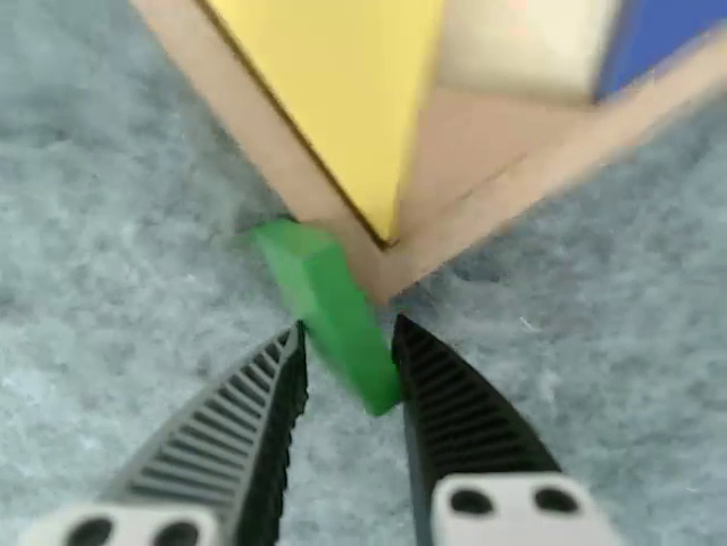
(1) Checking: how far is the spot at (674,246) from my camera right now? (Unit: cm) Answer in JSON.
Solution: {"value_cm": 12.2}
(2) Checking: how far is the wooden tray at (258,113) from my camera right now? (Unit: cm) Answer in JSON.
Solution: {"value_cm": 10.7}
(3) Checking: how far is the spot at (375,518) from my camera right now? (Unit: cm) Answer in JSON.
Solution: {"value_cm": 15.0}
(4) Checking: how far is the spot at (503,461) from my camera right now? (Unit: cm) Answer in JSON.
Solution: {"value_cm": 8.2}
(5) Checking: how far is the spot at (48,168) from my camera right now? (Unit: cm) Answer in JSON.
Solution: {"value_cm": 11.6}
